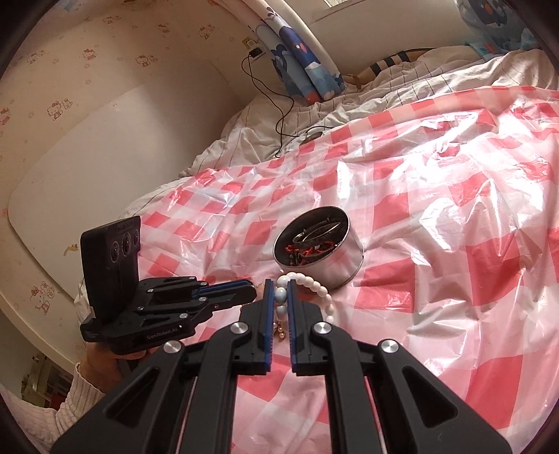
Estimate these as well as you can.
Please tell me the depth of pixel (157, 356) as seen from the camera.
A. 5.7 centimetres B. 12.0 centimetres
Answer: A. 5.7 centimetres
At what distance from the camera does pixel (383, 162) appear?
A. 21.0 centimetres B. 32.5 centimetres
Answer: B. 32.5 centimetres
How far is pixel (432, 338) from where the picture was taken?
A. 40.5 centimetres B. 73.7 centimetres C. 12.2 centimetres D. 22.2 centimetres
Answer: C. 12.2 centimetres
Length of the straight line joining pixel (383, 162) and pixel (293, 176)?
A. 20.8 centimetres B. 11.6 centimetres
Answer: A. 20.8 centimetres
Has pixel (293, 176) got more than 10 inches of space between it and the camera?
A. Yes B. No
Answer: A. Yes
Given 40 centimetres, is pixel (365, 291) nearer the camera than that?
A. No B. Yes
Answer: B. Yes
